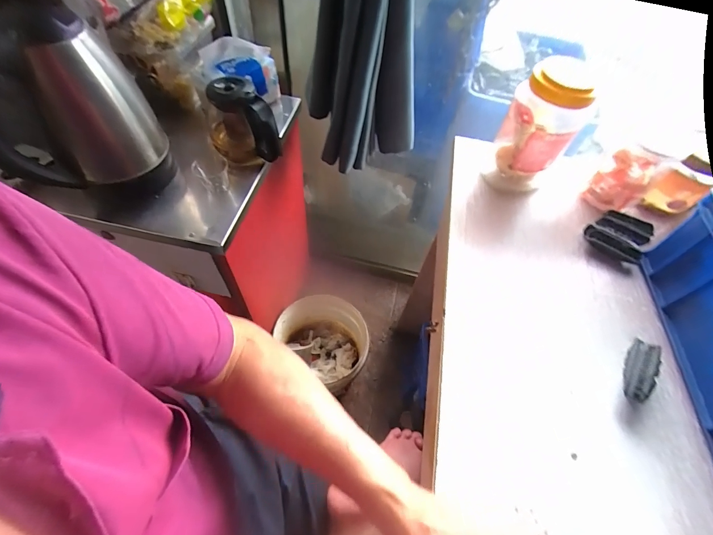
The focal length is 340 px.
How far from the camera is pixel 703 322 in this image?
380mm

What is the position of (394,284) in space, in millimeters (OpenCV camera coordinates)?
(152, 66, 1342)

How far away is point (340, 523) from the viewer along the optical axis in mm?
432

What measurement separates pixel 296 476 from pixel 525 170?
1.792 ft

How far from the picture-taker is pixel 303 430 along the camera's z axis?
11.88 inches

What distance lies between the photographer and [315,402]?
1.044 ft

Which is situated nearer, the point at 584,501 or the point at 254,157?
the point at 584,501

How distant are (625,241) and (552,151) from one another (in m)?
0.163

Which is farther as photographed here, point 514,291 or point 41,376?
point 514,291

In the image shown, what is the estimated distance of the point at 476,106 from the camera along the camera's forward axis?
1.044 metres

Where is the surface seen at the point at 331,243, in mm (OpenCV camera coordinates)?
(-115, -109, 1573)

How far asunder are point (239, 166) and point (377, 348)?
2.554 ft

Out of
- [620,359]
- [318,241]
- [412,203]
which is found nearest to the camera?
[620,359]

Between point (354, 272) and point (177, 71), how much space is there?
35.19 inches

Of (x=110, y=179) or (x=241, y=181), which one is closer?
(x=110, y=179)

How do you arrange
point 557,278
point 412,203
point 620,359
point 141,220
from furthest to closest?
1. point 412,203
2. point 141,220
3. point 557,278
4. point 620,359

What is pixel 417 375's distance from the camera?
90.7 centimetres

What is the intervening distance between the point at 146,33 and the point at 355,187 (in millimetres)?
835

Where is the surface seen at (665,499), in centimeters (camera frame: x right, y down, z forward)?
(29.9, 22.5, 32.9)

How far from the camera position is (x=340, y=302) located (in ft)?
3.453

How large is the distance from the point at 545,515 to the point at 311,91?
0.752 meters

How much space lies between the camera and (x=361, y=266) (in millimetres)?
1395

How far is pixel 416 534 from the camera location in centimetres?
23.6
